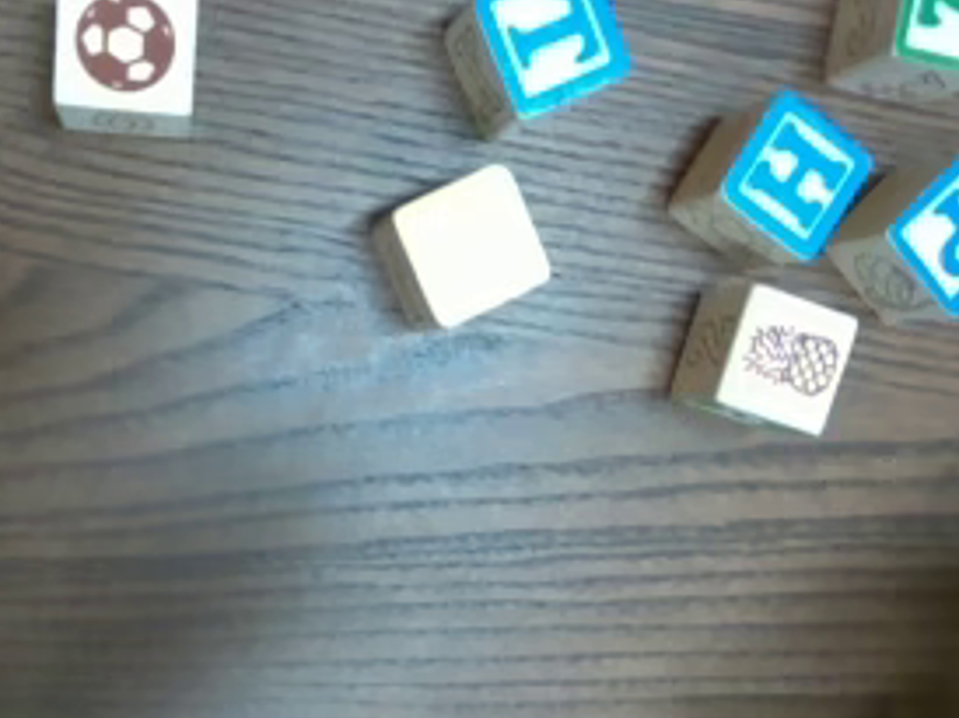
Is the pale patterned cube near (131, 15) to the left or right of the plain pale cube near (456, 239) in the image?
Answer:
Left
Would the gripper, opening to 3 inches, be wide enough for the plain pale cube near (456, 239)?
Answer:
Yes
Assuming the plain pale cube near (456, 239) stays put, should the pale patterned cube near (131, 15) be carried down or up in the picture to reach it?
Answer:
Down
